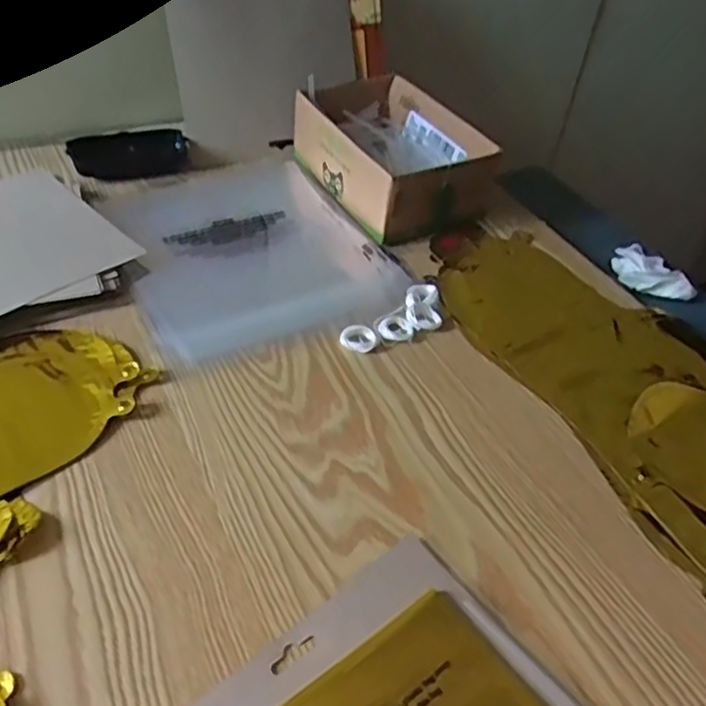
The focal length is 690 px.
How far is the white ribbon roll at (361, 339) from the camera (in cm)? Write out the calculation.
Edges: (339, 340), (378, 340)
True size ≈ 3.0 cm
Size in the image = 378 - 339 = 39 px
Distance from the camera = focal length × true size / size in the image = 690 × 3.0 / 39 = 53.1 cm
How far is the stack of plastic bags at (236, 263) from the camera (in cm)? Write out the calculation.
Edges: (138, 304), (379, 247)
True size ≈ 22.1 cm
Size in the image = √((379 - 138)² + (304 - 247)²) = 248 px
Distance from the camera = focal length × true size / size in the image = 690 × 22.1 / 248 = 61.5 cm
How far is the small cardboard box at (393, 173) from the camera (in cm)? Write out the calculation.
Edges: (294, 152), (502, 152)
True size ≈ 20.5 cm
Size in the image = 502 - 294 = 208 px
Distance from the camera = focal length × true size / size in the image = 690 × 20.5 / 208 = 68.0 cm
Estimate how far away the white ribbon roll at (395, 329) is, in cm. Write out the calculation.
Edges: (376, 329), (413, 329)
True size ≈ 2.8 cm
Size in the image = 413 - 376 = 37 px
Distance from the camera = focal length × true size / size in the image = 690 × 2.8 / 37 = 52.2 cm
